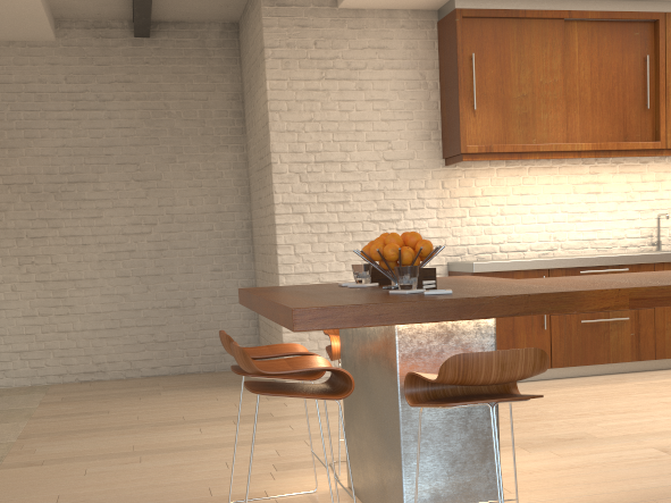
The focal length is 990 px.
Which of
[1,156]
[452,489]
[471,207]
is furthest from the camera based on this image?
[1,156]

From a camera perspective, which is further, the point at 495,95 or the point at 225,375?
the point at 225,375

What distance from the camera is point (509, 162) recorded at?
25.8ft

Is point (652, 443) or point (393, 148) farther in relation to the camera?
point (393, 148)

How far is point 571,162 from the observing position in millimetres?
7974

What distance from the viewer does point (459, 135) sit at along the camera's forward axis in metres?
7.34

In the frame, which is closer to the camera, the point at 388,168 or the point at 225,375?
the point at 388,168

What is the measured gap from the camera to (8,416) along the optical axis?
7.08 metres

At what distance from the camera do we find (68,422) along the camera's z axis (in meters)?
6.65

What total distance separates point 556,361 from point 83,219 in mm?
4214

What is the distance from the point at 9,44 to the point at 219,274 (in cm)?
251

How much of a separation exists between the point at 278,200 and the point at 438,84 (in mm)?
1525

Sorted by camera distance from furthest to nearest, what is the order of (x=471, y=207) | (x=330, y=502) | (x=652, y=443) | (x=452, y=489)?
(x=471, y=207)
(x=652, y=443)
(x=330, y=502)
(x=452, y=489)

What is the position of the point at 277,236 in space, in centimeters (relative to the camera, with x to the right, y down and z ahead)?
(-43, -10, 752)

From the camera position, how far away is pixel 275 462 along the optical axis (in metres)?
5.04

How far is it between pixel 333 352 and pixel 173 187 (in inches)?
185

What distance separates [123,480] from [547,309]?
8.44ft

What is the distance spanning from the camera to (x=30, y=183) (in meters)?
8.69

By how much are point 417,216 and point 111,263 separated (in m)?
2.81

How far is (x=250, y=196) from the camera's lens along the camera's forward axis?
9012mm

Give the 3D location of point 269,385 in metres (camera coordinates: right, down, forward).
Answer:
(-0.24, 0.48, 3.58)

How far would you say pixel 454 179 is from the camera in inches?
306

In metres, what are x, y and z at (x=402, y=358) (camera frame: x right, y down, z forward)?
(0.23, 0.37, 3.43)
